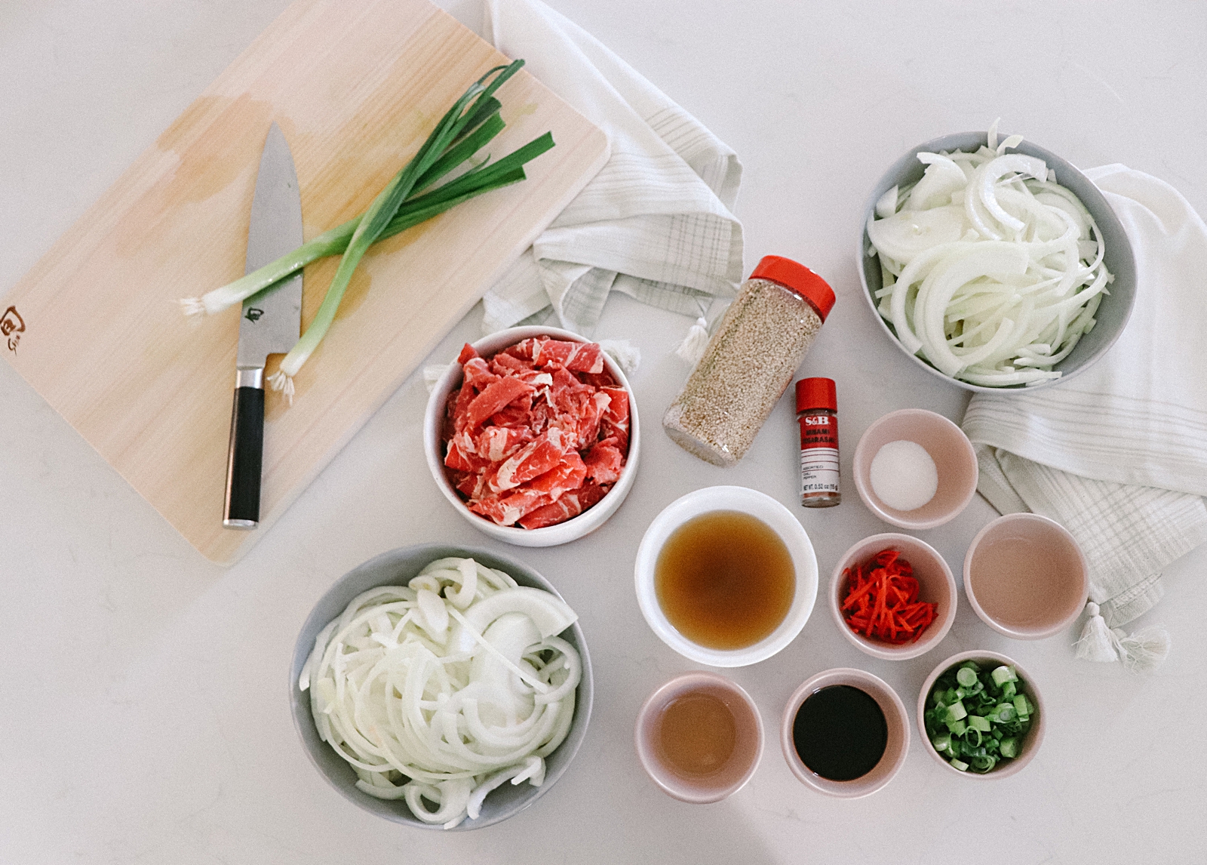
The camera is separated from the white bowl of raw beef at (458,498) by 804 millimeters.
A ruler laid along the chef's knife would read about 318 millimeters.
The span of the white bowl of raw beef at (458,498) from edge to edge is 162 millimeters.
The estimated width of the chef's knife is 47 millimeters.
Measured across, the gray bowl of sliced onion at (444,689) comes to 220 millimeters.
